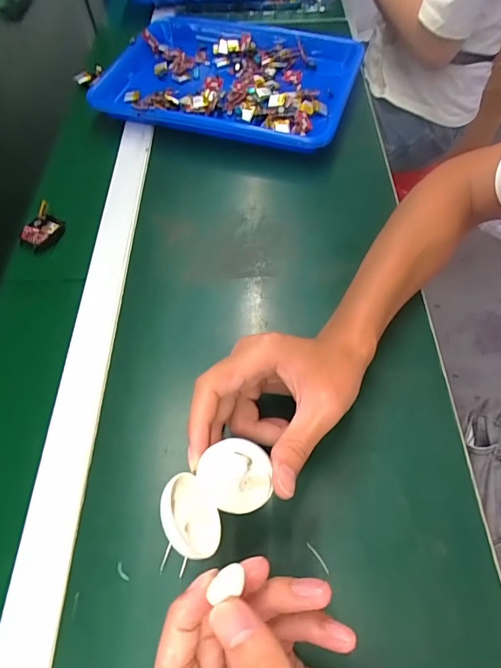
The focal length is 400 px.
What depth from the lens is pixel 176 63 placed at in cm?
60.7

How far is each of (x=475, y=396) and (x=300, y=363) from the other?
3.296 feet

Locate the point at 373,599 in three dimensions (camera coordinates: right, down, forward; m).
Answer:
(0.086, 0.186, 0.284)

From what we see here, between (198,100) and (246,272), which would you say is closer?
(246,272)

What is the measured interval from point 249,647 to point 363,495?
16.8 centimetres

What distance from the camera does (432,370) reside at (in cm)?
36.1

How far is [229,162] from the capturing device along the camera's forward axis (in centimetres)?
52.3

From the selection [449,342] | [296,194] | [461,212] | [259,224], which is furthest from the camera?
[449,342]

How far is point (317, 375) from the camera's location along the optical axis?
0.859 feet

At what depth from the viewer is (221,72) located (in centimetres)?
60.1

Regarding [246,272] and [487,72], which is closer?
[246,272]

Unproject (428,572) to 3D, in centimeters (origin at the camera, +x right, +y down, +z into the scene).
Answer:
(12.5, 16.8, 28.6)

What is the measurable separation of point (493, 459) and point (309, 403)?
1.118 feet

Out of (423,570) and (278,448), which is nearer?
(278,448)

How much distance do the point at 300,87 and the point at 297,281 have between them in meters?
0.318

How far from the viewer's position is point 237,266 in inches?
16.43

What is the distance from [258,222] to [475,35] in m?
0.591

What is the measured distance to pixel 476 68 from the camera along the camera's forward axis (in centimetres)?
77.8

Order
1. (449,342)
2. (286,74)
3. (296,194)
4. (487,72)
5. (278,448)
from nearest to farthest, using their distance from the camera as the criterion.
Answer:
1. (278,448)
2. (296,194)
3. (286,74)
4. (487,72)
5. (449,342)

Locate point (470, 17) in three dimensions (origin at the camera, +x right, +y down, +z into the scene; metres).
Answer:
(0.337, -0.487, 0.622)

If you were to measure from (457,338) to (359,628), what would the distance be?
101.9cm

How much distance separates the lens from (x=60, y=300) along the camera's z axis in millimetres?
425

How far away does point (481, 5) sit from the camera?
623 mm
